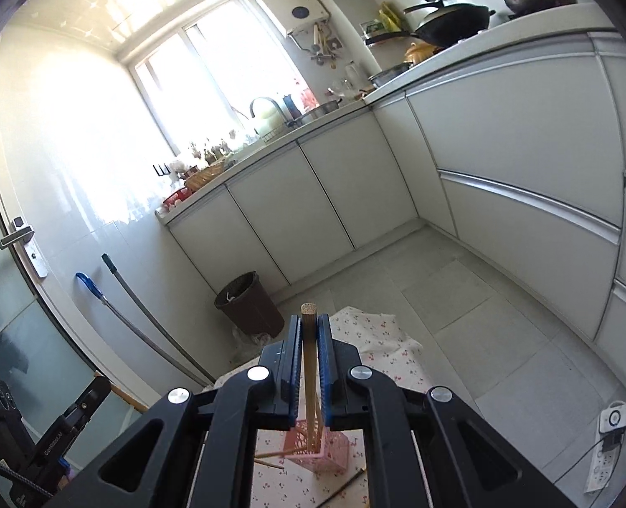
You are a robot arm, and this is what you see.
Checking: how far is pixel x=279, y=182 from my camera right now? Roughly 47.2 inches.
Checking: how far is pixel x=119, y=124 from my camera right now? Roughly 41.9 inches.
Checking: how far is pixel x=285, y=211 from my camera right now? Roughly 49.6 inches.
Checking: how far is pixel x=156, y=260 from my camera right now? Roughly 40.3 inches.
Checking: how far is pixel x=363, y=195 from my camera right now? Roughly 49.9 inches.
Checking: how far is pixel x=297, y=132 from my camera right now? Roughly 43.6 inches.
